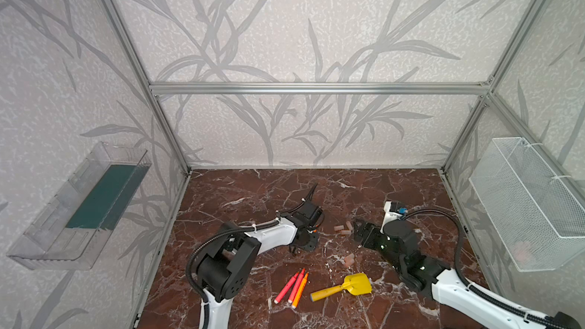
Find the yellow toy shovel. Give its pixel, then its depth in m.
(357, 284), 0.898 m
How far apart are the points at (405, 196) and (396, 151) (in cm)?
21.3
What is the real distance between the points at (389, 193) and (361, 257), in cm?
33.1
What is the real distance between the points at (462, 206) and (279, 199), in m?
0.775
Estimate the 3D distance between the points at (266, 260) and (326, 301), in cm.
24.6
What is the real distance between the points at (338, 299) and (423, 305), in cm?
26.7
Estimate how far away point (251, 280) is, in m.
0.908
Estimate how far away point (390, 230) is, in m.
0.629
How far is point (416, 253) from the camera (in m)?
0.626
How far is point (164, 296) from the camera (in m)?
0.879
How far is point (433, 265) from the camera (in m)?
0.602
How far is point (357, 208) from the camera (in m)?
1.099
